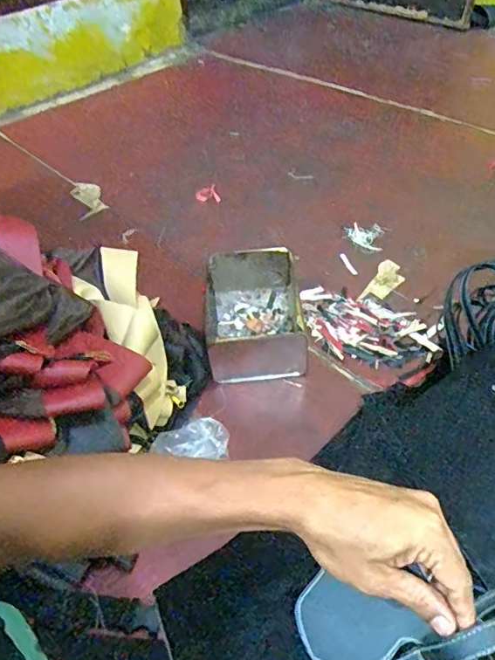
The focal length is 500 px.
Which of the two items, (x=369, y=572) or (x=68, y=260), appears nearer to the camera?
(x=369, y=572)

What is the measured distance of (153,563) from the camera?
0.699 metres

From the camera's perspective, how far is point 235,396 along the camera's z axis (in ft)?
2.971

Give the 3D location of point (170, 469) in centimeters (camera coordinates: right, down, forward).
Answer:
(-5.3, 9.6, 34.8)

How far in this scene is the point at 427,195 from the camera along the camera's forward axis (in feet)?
4.493

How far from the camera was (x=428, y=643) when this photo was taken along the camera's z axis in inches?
13.00

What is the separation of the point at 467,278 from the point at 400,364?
0.211m

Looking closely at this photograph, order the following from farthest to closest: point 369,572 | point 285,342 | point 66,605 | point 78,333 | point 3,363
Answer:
1. point 285,342
2. point 78,333
3. point 66,605
4. point 3,363
5. point 369,572

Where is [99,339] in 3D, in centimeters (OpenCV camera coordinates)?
(-22.1, 1.4, 75.2)

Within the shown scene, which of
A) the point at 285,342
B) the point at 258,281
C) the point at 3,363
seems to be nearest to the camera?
the point at 3,363

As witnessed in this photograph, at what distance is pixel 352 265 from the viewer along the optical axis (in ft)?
3.668

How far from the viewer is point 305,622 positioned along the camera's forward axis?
1.174ft

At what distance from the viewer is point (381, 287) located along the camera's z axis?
106.6 centimetres

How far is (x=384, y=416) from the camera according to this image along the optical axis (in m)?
0.779

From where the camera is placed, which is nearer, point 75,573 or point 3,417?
point 3,417

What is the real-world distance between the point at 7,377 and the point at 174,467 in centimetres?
35.2

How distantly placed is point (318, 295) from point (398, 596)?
29.68 inches

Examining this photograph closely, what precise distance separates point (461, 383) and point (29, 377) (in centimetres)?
60.6

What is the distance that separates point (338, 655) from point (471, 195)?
1349mm

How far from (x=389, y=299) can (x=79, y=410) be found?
0.656 metres

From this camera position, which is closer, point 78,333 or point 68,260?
point 78,333

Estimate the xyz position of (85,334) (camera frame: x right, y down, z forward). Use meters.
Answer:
(-0.243, 0.007, 0.758)

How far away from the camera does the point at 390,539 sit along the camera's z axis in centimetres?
30.9
